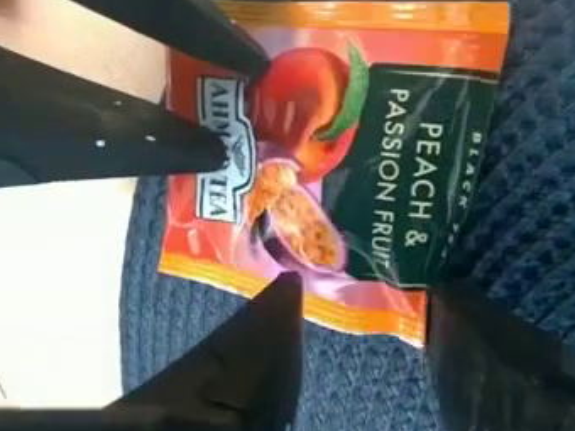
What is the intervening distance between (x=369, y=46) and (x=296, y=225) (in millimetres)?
38

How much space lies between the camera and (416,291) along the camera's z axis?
0.102 m

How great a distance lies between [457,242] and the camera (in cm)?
9.9

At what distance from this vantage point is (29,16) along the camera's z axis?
0.151 m

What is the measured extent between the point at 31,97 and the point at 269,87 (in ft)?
0.139

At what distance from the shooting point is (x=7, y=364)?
0.195m

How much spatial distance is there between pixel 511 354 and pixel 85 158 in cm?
7.9

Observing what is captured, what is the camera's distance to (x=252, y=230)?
0.117m

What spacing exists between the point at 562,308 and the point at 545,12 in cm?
4.8

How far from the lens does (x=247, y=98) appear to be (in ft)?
0.364

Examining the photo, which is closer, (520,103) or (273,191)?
(520,103)

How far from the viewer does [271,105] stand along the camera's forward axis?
0.108m

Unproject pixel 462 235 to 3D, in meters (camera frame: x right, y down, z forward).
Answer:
(0.032, 0.004, 0.098)

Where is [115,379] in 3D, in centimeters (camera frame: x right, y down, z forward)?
(-5.1, 4.9, 16.5)

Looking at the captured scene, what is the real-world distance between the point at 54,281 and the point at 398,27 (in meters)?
0.128

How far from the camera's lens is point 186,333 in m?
0.141

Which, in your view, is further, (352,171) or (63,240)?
(63,240)

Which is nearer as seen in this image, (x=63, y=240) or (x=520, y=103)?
(x=520, y=103)

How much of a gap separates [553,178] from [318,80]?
0.146 feet

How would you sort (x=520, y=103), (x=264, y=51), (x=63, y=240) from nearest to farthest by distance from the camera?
1. (x=520, y=103)
2. (x=264, y=51)
3. (x=63, y=240)

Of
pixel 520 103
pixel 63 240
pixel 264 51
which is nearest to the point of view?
pixel 520 103

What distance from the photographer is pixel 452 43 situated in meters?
0.088

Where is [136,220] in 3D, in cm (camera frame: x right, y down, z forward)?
(-3.8, 0.1, 14.2)
